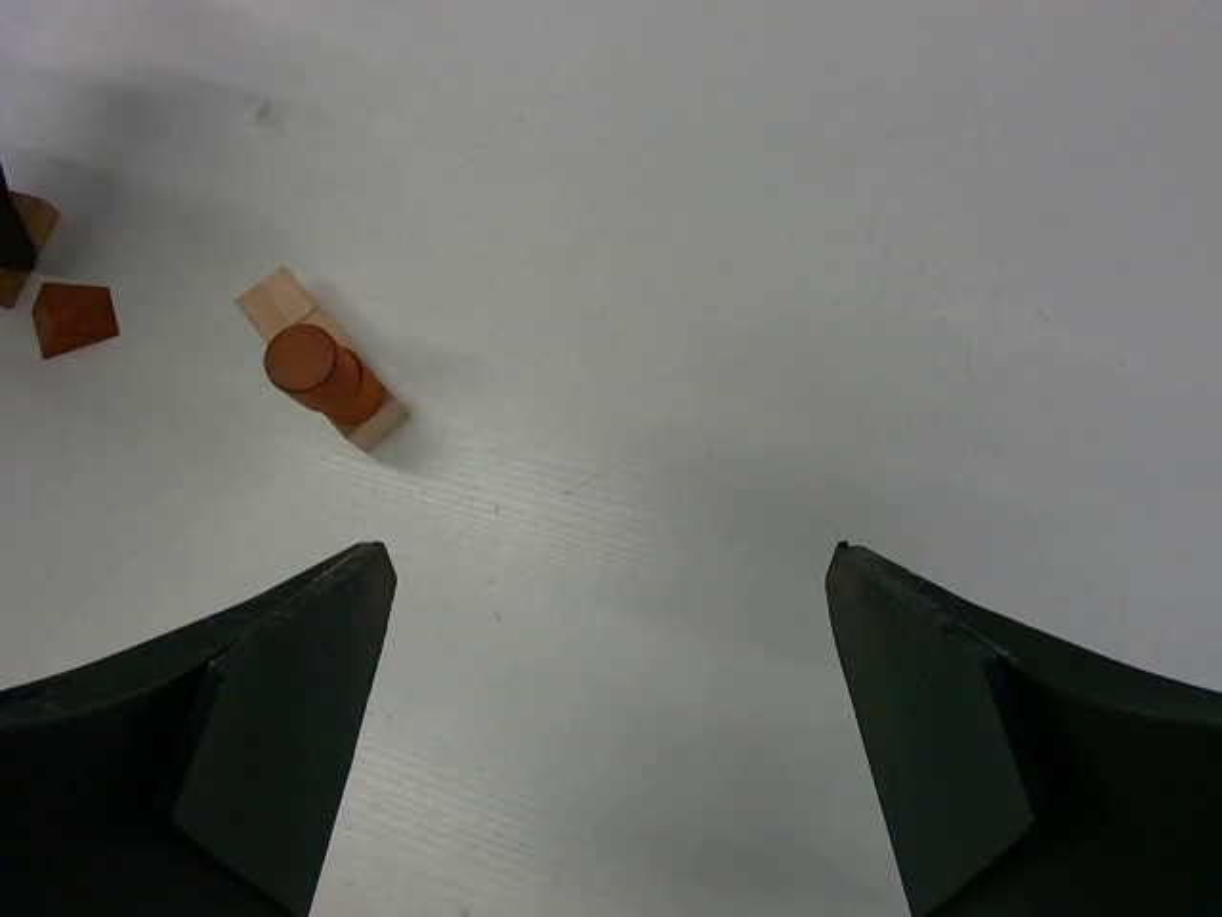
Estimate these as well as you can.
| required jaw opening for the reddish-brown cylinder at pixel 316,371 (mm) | 27 |
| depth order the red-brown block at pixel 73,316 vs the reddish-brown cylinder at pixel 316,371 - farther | red-brown block |
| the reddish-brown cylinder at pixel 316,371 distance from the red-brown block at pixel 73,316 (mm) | 182 |
